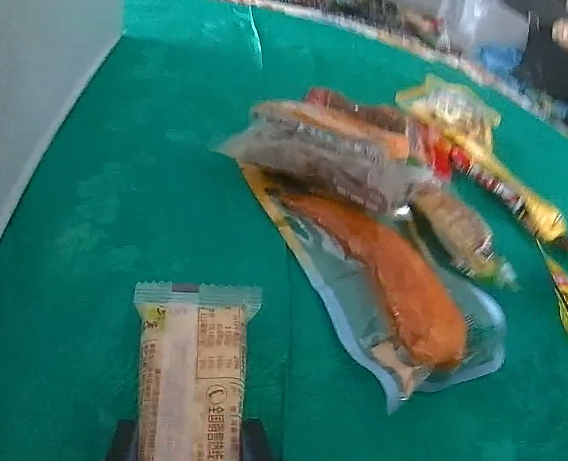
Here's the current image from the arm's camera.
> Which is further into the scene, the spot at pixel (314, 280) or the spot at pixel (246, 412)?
the spot at pixel (314, 280)
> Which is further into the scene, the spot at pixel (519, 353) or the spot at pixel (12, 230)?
the spot at pixel (519, 353)
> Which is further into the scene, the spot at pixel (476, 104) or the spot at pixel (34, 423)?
the spot at pixel (476, 104)
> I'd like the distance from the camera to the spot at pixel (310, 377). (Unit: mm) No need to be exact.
~145 mm
